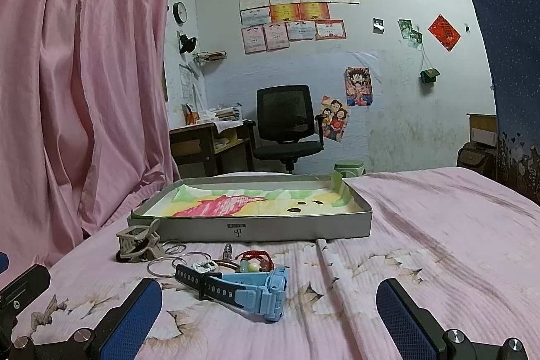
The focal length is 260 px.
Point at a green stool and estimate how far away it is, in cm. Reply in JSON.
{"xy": [348, 168], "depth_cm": 197.3}
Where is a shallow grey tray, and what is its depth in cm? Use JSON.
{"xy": [348, 224], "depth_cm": 31.2}
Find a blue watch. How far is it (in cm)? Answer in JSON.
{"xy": [259, 293], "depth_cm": 18.8}
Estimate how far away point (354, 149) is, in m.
2.16
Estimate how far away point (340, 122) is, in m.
2.10
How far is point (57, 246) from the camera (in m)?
0.44
